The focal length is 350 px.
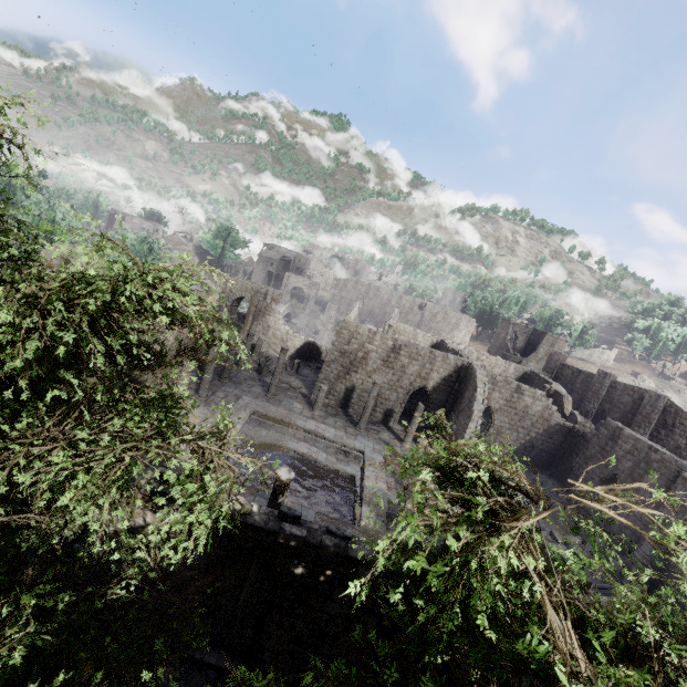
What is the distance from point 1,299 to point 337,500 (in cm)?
1630

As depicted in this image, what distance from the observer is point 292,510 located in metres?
8.74

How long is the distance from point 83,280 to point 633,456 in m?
28.0

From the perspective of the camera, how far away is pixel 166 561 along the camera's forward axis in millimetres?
7144

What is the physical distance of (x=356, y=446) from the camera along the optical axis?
73.8 feet

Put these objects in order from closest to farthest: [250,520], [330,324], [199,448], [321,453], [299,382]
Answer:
[199,448] < [250,520] < [321,453] < [299,382] < [330,324]

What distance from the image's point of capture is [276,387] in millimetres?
25549

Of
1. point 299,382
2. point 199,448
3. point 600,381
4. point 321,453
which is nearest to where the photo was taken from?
point 199,448

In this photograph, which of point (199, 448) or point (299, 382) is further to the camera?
point (299, 382)

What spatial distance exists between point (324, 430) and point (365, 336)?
7995 mm

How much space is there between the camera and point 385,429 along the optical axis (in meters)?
27.4

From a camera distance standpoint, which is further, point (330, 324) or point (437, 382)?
point (330, 324)

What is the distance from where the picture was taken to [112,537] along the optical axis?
28.2 ft

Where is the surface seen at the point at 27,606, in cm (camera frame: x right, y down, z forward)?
(-343, 286, 390)

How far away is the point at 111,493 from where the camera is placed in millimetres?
4627

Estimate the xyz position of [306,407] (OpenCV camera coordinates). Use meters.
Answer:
(-2.70, 4.74, 26.24)

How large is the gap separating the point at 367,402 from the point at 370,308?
52.4 metres

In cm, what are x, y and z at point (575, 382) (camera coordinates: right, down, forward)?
(2342, 390, 3547)

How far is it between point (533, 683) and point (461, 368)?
2521 centimetres

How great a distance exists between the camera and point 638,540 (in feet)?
64.0

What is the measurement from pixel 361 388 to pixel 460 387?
7591 millimetres

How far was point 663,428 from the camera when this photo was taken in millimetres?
29178
